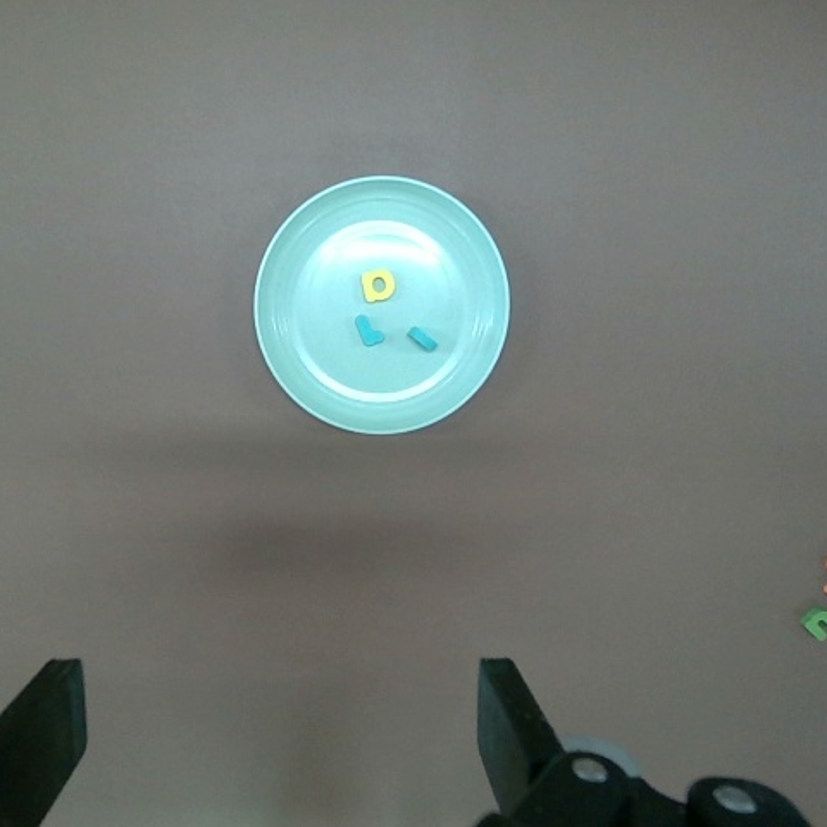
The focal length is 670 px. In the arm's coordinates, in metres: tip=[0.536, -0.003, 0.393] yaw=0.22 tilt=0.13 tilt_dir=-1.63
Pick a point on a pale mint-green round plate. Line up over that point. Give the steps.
Pale mint-green round plate: at (364, 383)
Spot straight below the gripper: (330, 395)
Gap right in the image: about 0.028 m
Gap up in the image: about 0.009 m
Image right, in the arm's axes = (cos(yaw), sin(yaw)) = (cos(0.22), sin(0.22)) = (0.976, 0.218)
Image up, in the arm's axes = (-sin(yaw), cos(yaw)) = (-0.218, 0.976)
Move = gap right * image right + gap up * image up = 0.028 * (0.976, 0.218) + 0.009 * (-0.218, 0.976) = (0.025, 0.015) m
New position = tip + move = (0.536, -0.003) + (0.025, 0.015) = (0.561, 0.012) m
Length of the move = sqrt(0.025^2 + 0.015^2) = 0.029 m
Already lined up (within 0.02 m)? 0.029 >= 0.02, so no
